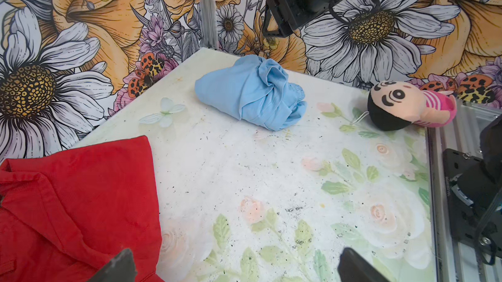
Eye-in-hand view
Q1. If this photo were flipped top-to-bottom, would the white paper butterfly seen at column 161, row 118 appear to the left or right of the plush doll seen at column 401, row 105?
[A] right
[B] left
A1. B

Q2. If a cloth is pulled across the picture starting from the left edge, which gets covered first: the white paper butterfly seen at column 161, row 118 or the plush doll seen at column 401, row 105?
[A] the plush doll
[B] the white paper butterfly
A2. B

